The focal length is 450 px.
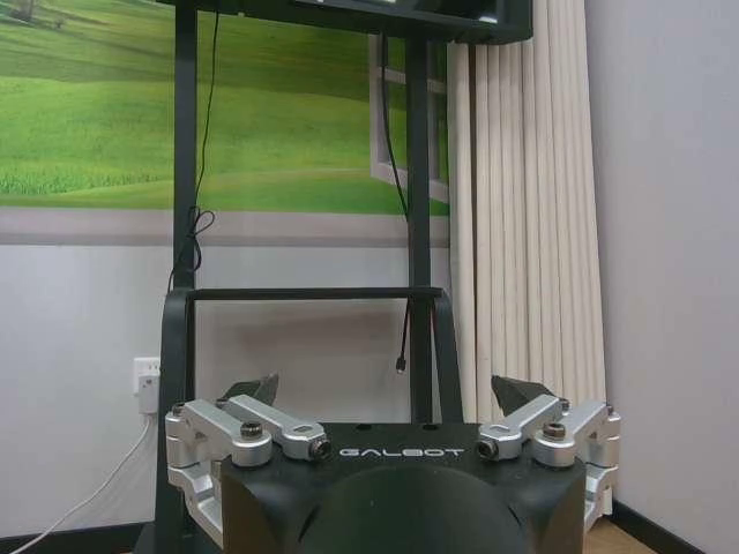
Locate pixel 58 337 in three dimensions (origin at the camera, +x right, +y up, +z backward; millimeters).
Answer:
(-677, -125, -997)

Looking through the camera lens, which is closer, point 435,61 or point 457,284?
point 457,284

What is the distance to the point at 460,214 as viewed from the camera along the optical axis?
107.3cm

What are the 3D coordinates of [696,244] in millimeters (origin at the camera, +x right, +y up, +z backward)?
(675, 75, -901)

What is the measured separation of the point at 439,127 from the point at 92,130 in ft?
2.737

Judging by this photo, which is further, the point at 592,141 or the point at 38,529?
the point at 592,141

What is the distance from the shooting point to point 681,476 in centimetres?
94.7

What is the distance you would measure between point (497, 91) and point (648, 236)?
19.06 inches

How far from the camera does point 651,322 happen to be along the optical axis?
3.298 feet

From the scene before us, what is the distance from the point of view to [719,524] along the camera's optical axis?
875 mm

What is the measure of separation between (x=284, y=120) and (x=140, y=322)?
590mm

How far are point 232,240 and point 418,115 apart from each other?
533 mm

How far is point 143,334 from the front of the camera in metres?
1.034

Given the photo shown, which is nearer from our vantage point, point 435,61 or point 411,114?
point 411,114

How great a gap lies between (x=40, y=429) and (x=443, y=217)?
106.5cm

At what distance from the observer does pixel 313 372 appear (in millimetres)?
1116

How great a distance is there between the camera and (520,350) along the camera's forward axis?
3.503ft

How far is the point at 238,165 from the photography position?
1085mm

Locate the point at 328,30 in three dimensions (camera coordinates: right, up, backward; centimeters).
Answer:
(-8.6, 63.5, -113.3)

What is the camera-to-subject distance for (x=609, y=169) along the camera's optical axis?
1108 mm

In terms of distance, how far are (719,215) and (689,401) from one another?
1.250 ft
